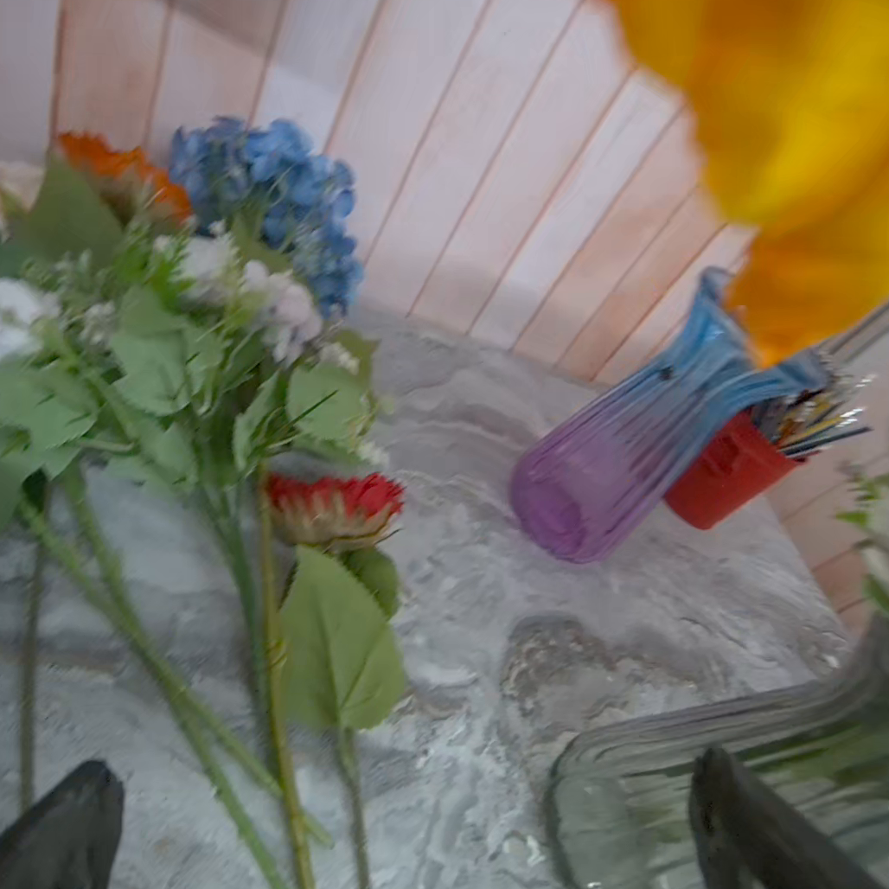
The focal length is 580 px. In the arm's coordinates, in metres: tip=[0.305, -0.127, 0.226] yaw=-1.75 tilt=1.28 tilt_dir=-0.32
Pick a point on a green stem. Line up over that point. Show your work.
Green stem: at (345, 737)
Spot straight below the gripper: below the picture
Offset right in the picture: about 0.072 m
Offset up in the picture: about 0.087 m
Picture right, in the arm's axes = (cos(yaw), sin(yaw)) = (cos(-1.75), sin(-1.75)) = (-0.178, -0.984)
Picture up, in the arm's axes = (-sin(yaw), cos(yaw)) = (0.984, -0.178)
Move = offset right * picture right + offset up * picture up = 0.072 * (-0.178, -0.984) + 0.087 * (0.984, -0.178) = (0.073, -0.086) m
New position = tip + move = (0.305, -0.127) + (0.073, -0.086) = (0.378, -0.213) m
Length of the move = sqrt(0.073^2 + (-0.086)^2) = 0.113 m
Already lined up (within 0.02 m)? 0.113 >= 0.02, so no
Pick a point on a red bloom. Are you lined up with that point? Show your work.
Red bloom: at (334, 514)
Spot straight below the gripper: below the picture
Offset right in the picture: about 0.038 m
Offset up in the picture: about 0.181 m
Picture right, in the arm's axes = (cos(yaw), sin(yaw)) = (cos(-1.75), sin(-1.75)) = (-0.178, -0.984)
Picture up, in the arm's axes = (-sin(yaw), cos(yaw)) = (0.984, -0.178)
Move = offset right * picture right + offset up * picture up = 0.038 * (-0.178, -0.984) + 0.181 * (0.984, -0.178) = (0.171, -0.070) m
New position = tip + move = (0.305, -0.127) + (0.171, -0.070) = (0.476, -0.197) m
Length of the move = sqrt(0.171^2 + (-0.070)^2) = 0.185 m
Lined up (within 0.02 m)? 0.185 >= 0.02, so no
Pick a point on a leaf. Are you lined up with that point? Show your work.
Leaf: at (345, 676)
Spot straight below the gripper: below the picture
Offset right in the picture: about 0.065 m
Offset up in the picture: about 0.111 m
Picture right, in the arm's axes = (cos(yaw), sin(yaw)) = (cos(-1.75), sin(-1.75)) = (-0.178, -0.984)
Picture up, in the arm's axes = (-sin(yaw), cos(yaw)) = (0.984, -0.178)
Move = offset right * picture right + offset up * picture up = 0.065 * (-0.178, -0.984) + 0.111 * (0.984, -0.178) = (0.098, -0.084) m
New position = tip + move = (0.305, -0.127) + (0.098, -0.084) = (0.403, -0.211) m
Length of the move = sqrt(0.098^2 + (-0.084)^2) = 0.129 m
Lined up (within 0.02 m)? 0.129 >= 0.02, so no
